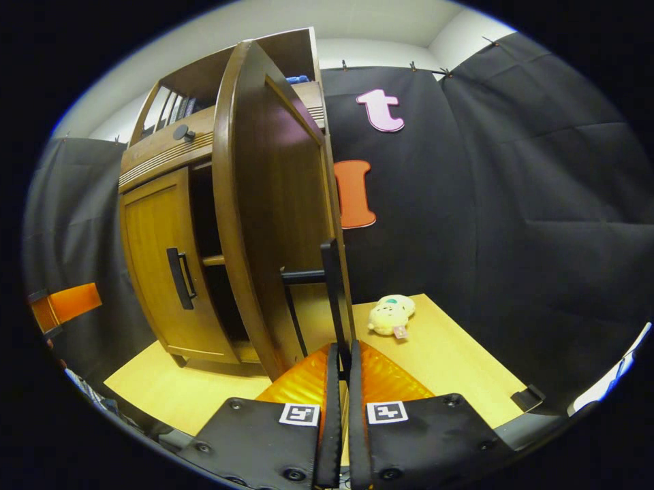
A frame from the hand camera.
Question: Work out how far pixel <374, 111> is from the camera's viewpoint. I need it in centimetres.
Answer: 84.1 cm

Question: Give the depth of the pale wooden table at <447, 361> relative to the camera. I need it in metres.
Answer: 0.437 m

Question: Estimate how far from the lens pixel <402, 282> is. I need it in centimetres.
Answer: 99.0 cm

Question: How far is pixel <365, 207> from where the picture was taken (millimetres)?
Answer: 947 mm

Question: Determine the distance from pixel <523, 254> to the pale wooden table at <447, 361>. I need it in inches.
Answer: 23.0 in

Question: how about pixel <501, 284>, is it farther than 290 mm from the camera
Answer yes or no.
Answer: yes

